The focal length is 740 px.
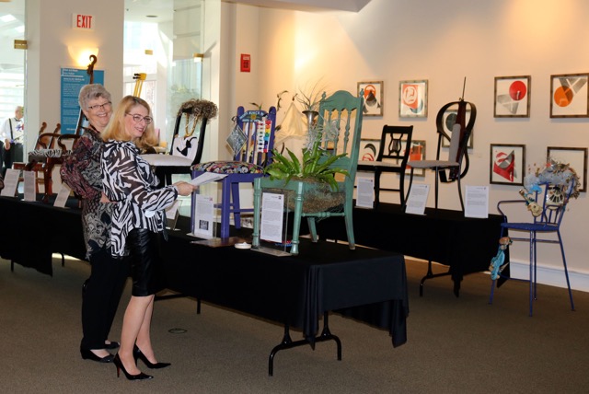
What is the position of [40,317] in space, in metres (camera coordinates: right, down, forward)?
(-1.59, 0.75, 4.65)

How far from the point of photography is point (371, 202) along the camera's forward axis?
591cm

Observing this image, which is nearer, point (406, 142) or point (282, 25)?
point (406, 142)

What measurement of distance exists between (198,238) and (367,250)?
3.03ft

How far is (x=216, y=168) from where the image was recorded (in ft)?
13.1

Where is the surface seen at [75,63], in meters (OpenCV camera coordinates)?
(-2.57, -1.56, 8.66)

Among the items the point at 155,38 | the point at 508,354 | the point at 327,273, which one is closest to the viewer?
the point at 327,273

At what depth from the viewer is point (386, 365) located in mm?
3758

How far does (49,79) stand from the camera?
8.48 metres

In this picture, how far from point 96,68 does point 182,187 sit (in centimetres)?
614

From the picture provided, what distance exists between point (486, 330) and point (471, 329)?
0.09m

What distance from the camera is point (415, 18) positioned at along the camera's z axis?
7344mm

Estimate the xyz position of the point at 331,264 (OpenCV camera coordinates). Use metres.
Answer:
(0.16, 0.30, 3.24)

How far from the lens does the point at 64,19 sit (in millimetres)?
8562

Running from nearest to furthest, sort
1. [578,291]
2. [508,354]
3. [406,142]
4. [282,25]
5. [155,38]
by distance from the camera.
[508,354], [578,291], [406,142], [282,25], [155,38]

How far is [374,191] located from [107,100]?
3219 millimetres

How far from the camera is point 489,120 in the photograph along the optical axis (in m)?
6.72

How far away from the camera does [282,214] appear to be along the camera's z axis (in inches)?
133

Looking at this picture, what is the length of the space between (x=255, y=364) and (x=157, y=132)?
8100 mm

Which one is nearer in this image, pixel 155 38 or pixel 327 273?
pixel 327 273

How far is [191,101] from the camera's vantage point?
5355 mm

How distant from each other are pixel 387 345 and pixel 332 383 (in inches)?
29.3
